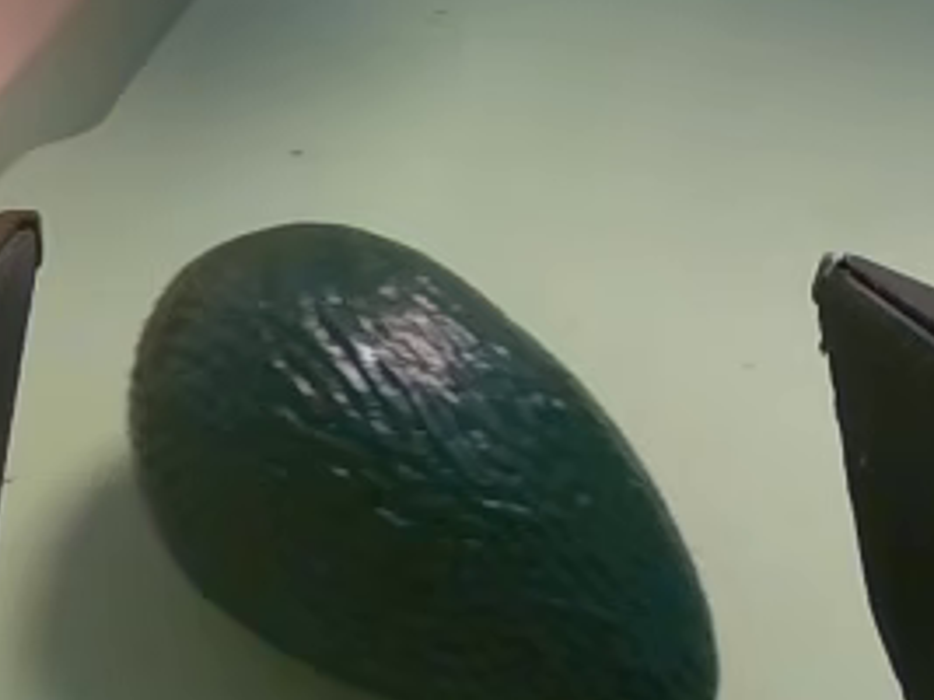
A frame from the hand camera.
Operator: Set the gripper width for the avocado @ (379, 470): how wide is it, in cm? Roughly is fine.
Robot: Around 5 centimeters across.
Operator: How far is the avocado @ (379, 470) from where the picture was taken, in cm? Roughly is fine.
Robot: Its depth is about 16 centimeters.
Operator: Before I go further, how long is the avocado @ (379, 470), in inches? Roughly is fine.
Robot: 3 inches.
